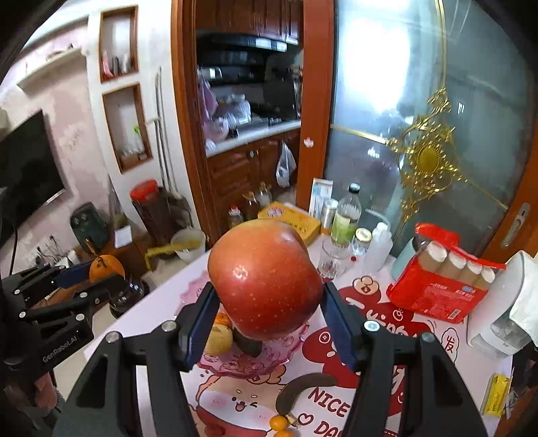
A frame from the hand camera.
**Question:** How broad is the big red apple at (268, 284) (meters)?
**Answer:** 0.050 m

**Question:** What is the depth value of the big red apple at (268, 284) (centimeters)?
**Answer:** 9.1 cm

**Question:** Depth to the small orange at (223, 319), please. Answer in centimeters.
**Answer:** 40.0 cm

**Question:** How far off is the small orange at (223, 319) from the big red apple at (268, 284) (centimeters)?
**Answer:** 36.3 cm

